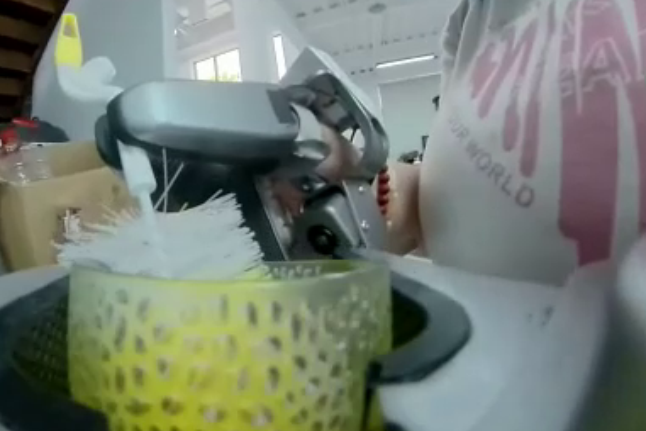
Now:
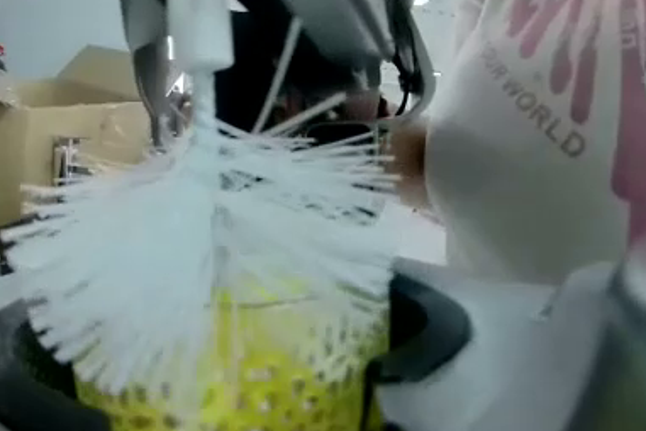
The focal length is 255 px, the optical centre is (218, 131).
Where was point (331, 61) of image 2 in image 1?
moved
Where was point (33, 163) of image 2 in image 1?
[36, 235]
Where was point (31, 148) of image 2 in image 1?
[32, 218]
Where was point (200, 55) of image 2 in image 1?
moved
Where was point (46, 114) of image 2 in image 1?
[42, 186]
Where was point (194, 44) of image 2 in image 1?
moved
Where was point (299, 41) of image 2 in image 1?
moved
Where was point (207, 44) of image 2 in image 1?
moved
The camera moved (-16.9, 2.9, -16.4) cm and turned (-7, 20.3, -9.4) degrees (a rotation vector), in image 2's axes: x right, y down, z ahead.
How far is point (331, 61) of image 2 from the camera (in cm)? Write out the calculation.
In image 1: it moved, so can't triangulate
Estimated depth: about 9.6 cm
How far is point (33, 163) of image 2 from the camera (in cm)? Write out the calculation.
In image 1: (36, 235)
Lens distortion: too large to triangulate
Estimated depth: about 48.4 cm
